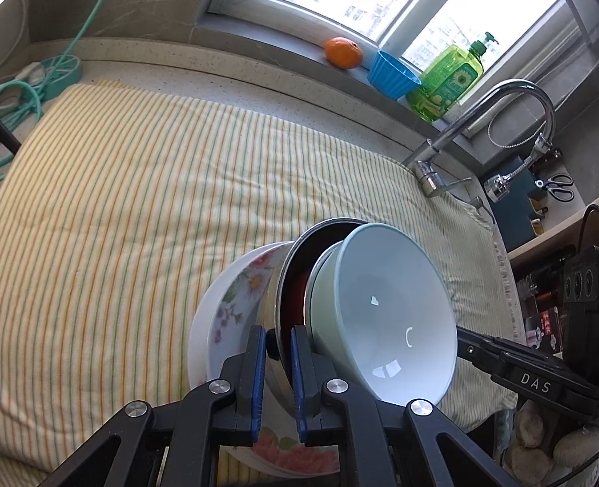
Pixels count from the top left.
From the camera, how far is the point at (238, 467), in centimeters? 15.8 centimeters
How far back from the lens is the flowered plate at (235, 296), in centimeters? 17.1 centimeters
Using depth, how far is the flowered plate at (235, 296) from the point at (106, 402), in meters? 0.132 meters
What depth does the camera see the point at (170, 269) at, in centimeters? 20.8 centimeters
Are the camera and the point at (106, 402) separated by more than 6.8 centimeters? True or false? true
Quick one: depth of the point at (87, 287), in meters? 0.167 meters
